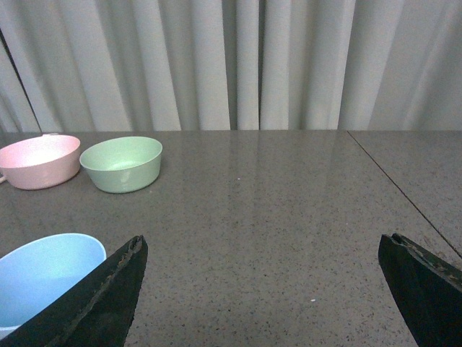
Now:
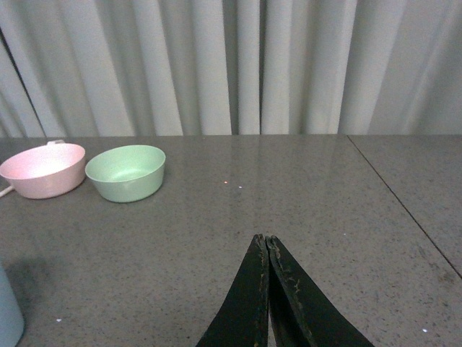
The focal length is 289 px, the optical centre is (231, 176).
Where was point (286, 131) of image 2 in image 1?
[286, 127]
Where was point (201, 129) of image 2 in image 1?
[199, 124]
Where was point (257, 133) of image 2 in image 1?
[256, 128]
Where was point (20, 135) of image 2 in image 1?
[15, 130]
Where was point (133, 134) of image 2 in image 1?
[130, 129]
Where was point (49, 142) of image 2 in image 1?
[44, 135]
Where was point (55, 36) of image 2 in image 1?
[52, 29]
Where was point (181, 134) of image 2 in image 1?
[179, 129]
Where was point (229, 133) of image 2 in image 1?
[227, 128]
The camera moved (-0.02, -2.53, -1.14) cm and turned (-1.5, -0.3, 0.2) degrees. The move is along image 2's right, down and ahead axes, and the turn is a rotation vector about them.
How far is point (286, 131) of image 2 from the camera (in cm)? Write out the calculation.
Same point in image 1: (286, 127)
Lens distortion: small
Without the rotation = (286, 127) rotated by (1.5, 0.3, -0.2) degrees = (288, 119)
Disparity in y = 119 − 131 = -12 px
Pixels from centre = 119 − 176 = -57 px
Depth = (focal length × move down − pixels from centre × move ahead) ÷ disparity = (289 × (-2.53) − (-57) × (-1.14)) ÷ (-12) = (-731.17 − 64.98) ÷ (-12) = -796.15 ÷ (-12) = 66.3 cm
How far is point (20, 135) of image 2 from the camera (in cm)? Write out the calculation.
Same point in image 1: (15, 130)
Lens distortion: small
Without the rotation = (15, 130) rotated by (1.5, 0.3, -0.2) degrees = (16, 123)
Disparity in y = 123 − 135 = -12 px
Pixels from centre = 123 − 176 = -53 px
Depth = (focal length × move down − pixels from centre × move ahead) ÷ disparity = (289 × (-2.53) − (-53) × (-1.14)) ÷ (-12) = (-731.17 − 60.42) ÷ (-12) = -791.59 ÷ (-12) = 66.0 cm
